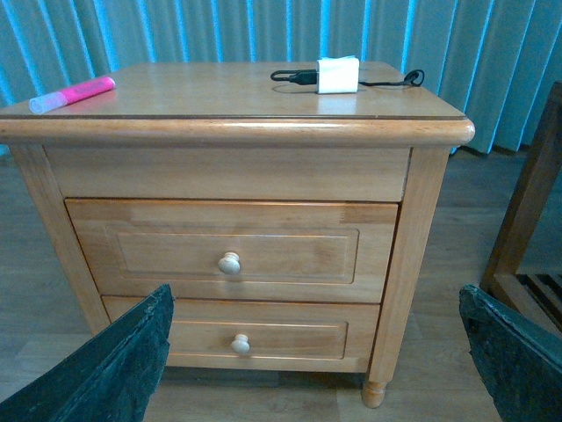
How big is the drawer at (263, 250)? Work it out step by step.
Actual size ≈ 36.8 cm
Endpoints: (83, 248), (389, 253)
Size in the image = √((389 − 83)² + (253 − 248)²) = 306 px
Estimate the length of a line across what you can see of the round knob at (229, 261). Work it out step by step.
Actual size ≈ 2.6 cm
Endpoints: (229, 252), (229, 274)
Size in the image = 274 − 252 = 22 px
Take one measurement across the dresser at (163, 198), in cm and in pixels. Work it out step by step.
Actual size ≈ 45.7 cm
Endpoints: (20, 169), (423, 252)
Size in the image = √((423 − 20)² + (252 − 169)²) = 411 px
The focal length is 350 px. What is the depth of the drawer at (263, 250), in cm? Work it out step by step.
Depth = focal length × actual size ÷ size in the image = 350 × 36.8 ÷ 306 = 42.1 cm
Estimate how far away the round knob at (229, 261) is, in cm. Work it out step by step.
Depth = focal length × actual size ÷ size in the image = 350 × 2.6 ÷ 22 = 41.4 cm
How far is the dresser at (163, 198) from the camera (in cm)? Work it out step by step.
Depth = focal length × actual size ÷ size in the image = 350 × 45.7 ÷ 411 = 38.9 cm
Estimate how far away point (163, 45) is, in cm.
128.0
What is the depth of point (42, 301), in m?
0.809
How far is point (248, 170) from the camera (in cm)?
36.0
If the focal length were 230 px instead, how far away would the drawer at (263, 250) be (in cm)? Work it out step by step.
Depth = focal length × actual size ÷ size in the image = 230 × 36.8 ÷ 306 = 27.7 cm
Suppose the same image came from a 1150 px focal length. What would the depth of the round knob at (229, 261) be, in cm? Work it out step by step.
Depth = focal length × actual size ÷ size in the image = 1150 × 2.6 ÷ 22 = 135.9 cm
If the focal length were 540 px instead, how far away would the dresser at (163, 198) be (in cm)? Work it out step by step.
Depth = focal length × actual size ÷ size in the image = 540 × 45.7 ÷ 411 = 60.0 cm
